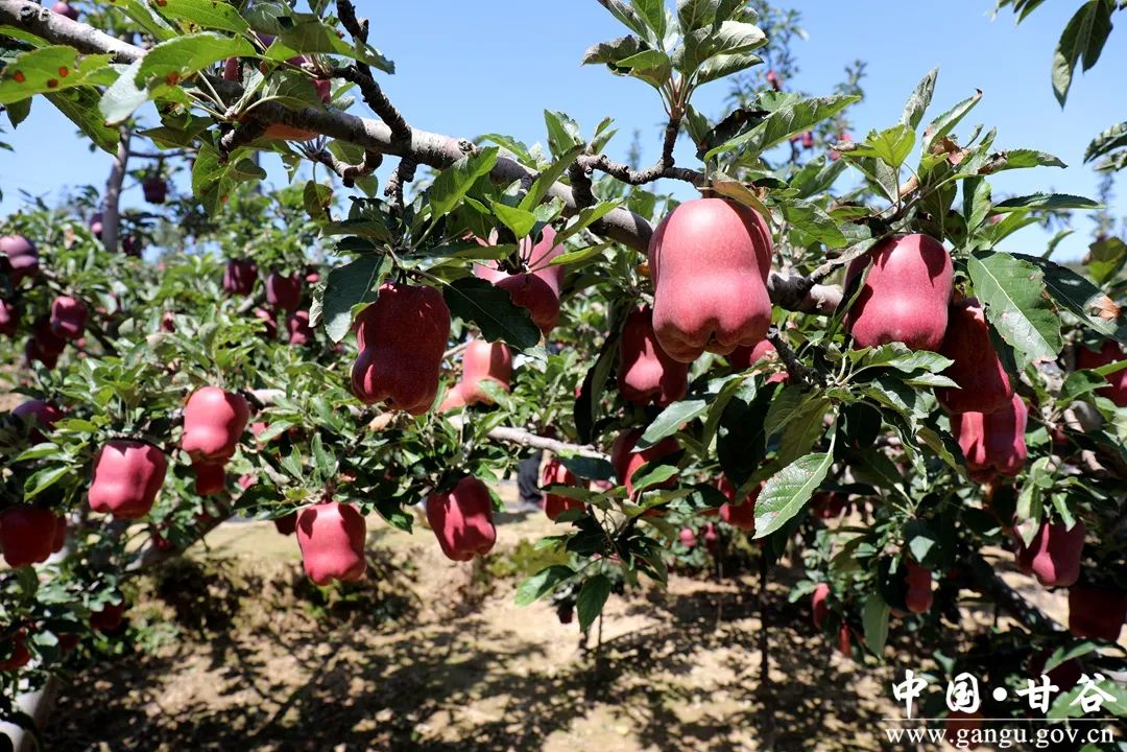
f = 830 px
Q: Where along the depth axis is the ripe red apple seen at [710, 279], counting from the camera? Round it. Write numbers in words.
A: forty-four centimetres
Q: Give an estimate of the overall length of the green leaf seen at [785, 124]. Round it. Write numbers in words.
A: nine centimetres
Q: Would the ripe red apple seen at [710, 279] make it through a 10 centimetres-wide passage? Write 1 for yes and 0 for no.
A: 1
Q: What's the distance to the green leaf seen at [785, 124] from the camera position? Round it. Write numbers in words.
A: forty-four centimetres
Q: Not the pixel distance, the real one: how far is the green leaf seen at [785, 124] from the ripe red apple seen at [710, 279]? Round it. Write numbers in words.
A: nine centimetres
